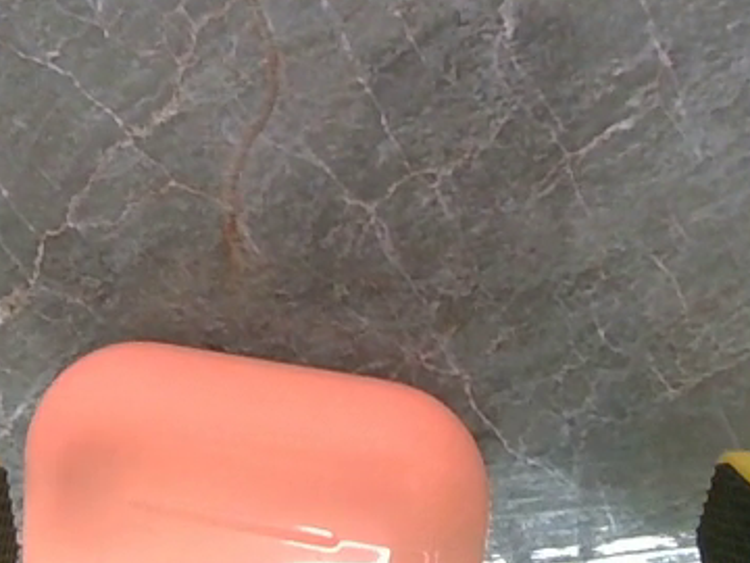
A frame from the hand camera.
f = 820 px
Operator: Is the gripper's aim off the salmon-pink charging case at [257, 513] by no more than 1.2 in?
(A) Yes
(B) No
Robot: (A) Yes
